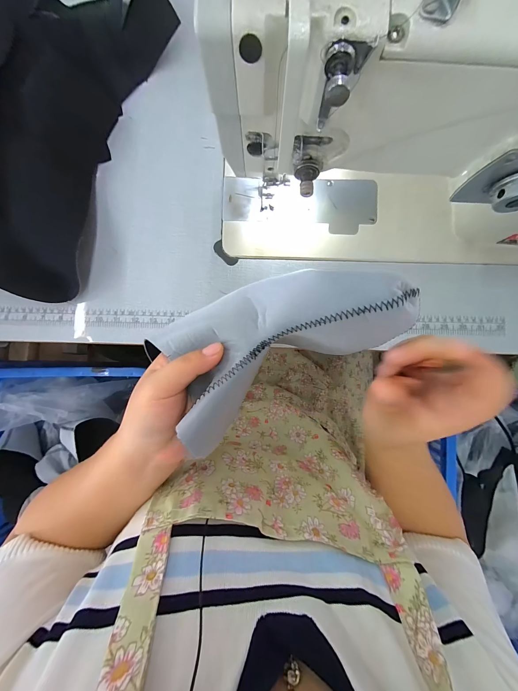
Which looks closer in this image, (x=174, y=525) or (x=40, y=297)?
(x=174, y=525)

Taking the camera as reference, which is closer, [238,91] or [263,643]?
[263,643]

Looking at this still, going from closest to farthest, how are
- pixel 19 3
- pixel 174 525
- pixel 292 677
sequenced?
pixel 292 677, pixel 174 525, pixel 19 3

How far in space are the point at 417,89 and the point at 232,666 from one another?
37.3 centimetres

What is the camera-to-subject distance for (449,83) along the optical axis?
0.555ft

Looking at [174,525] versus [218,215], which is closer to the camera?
[174,525]

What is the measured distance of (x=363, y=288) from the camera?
16.8cm

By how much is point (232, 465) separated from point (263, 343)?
15.2 cm

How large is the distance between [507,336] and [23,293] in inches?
25.39

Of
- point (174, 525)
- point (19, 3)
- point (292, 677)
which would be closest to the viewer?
point (292, 677)

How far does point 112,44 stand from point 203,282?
348mm

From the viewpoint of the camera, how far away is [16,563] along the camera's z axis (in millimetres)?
213

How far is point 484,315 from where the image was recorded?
0.37 meters

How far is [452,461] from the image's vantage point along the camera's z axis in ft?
1.64

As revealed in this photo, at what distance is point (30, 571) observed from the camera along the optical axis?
0.677ft

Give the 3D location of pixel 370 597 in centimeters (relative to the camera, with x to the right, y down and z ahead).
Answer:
(7.8, 17.8, 18.1)

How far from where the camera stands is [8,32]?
0.30 m

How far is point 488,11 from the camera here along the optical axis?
0.466 feet

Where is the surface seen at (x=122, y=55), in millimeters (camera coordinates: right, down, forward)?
(-196, -417, 370)

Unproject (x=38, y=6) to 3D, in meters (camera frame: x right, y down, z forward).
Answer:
(-0.260, -0.399, 0.303)

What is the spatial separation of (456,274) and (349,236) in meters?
0.16

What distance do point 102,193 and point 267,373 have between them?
0.42 meters

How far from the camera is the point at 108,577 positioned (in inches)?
7.00
